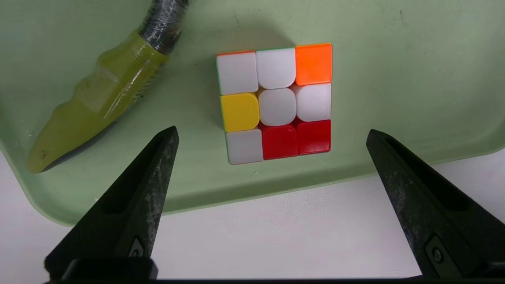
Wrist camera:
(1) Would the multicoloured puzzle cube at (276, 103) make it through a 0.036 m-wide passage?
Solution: nope
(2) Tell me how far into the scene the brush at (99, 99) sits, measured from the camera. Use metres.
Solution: 0.138 m, roughly.
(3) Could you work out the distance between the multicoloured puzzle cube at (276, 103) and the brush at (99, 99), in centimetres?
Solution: Somewhere around 9.6 cm.
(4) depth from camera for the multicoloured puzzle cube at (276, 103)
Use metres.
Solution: Estimated at 0.123 m.
